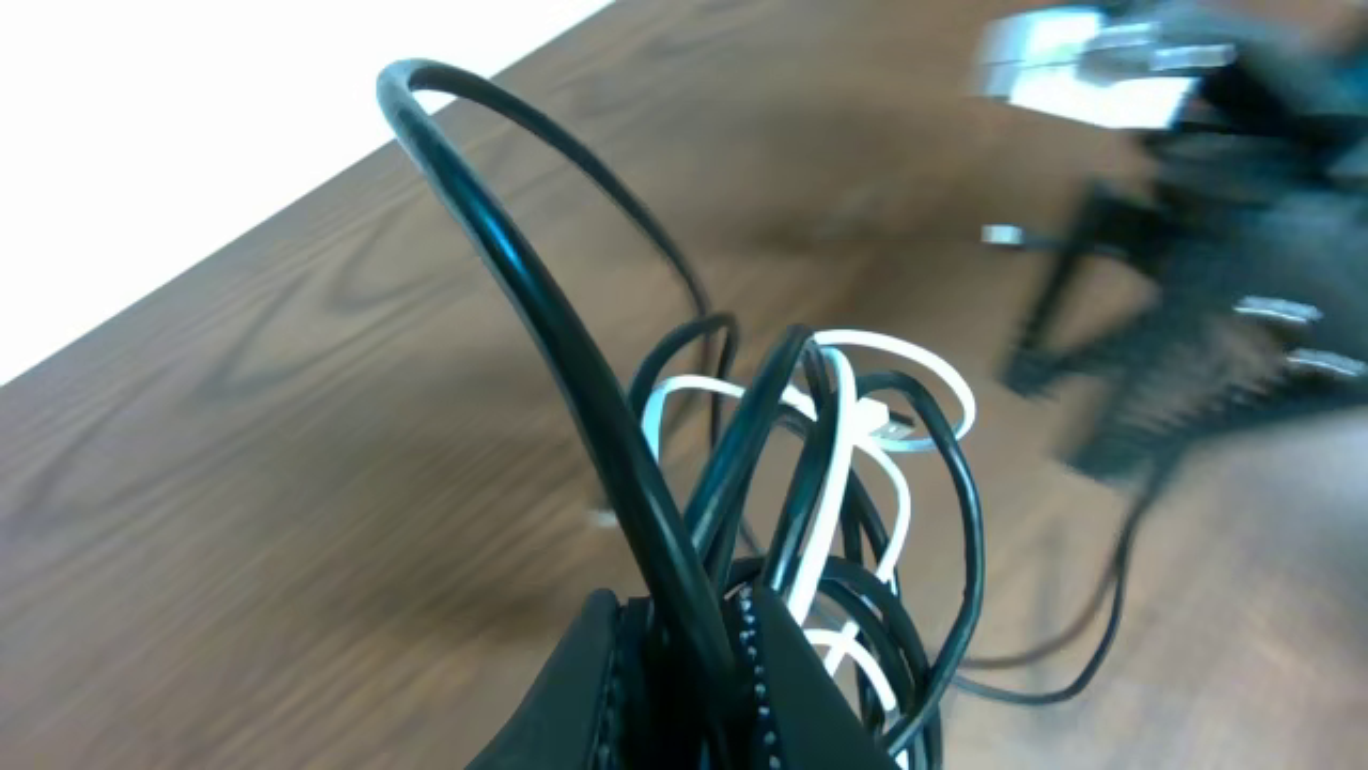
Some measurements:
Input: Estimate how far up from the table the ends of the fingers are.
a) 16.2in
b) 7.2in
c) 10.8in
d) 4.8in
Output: c)
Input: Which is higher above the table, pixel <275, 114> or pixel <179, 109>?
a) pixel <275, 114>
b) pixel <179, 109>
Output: b)
